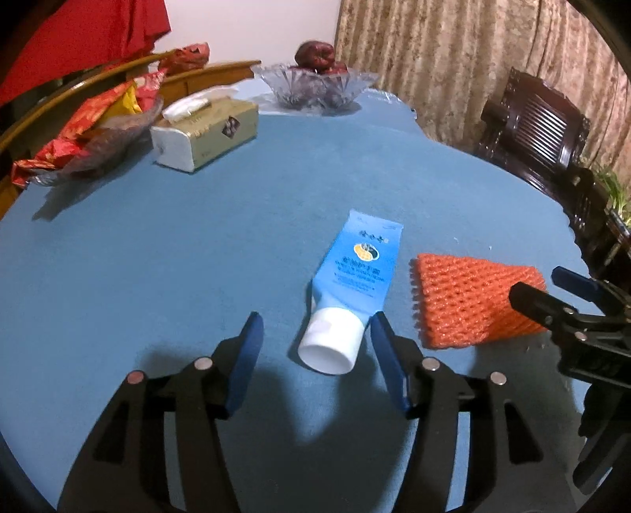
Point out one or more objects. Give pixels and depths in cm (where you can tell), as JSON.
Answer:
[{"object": "dark wooden chair", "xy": [540, 130]}, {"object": "white cap", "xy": [331, 341], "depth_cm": 10.7}, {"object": "table", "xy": [157, 257], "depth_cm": 15.8}, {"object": "tissue box", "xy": [205, 130], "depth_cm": 21.4}, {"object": "glass fruit bowl", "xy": [315, 85]}, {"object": "net", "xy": [469, 299]}]

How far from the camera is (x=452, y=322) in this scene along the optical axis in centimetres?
12.9

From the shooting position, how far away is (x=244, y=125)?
0.872ft

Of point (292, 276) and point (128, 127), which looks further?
point (128, 127)

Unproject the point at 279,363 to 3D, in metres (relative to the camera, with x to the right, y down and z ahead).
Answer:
(-0.020, 0.056, 0.120)

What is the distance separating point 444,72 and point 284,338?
220.2cm

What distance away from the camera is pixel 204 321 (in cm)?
13.1

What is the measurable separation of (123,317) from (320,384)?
0.445 feet

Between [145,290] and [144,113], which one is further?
[144,113]

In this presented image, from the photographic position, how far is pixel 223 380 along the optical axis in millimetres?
70

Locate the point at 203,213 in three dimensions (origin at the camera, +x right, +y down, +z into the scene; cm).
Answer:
(-10.0, -4.0, 19.3)

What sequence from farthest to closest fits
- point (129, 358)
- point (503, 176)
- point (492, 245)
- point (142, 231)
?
point (503, 176) > point (492, 245) > point (142, 231) > point (129, 358)

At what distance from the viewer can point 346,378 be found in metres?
0.12

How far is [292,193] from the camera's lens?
218 mm

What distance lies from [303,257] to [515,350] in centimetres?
17.7

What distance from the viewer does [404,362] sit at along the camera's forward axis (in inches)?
3.11

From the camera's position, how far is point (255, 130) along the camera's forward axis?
291 mm

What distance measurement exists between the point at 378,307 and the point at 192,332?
10.8 cm
